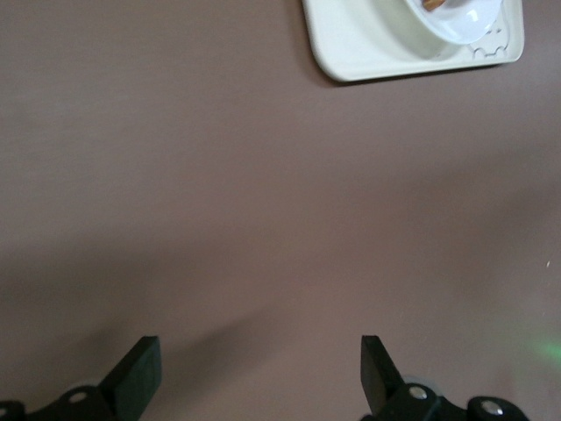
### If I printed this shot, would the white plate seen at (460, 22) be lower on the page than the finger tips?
No.

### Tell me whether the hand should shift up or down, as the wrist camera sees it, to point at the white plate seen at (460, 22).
up

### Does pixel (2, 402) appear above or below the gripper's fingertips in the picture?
Below.

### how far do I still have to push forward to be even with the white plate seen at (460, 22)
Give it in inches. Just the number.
9.6

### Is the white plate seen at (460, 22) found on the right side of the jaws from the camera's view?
Yes.

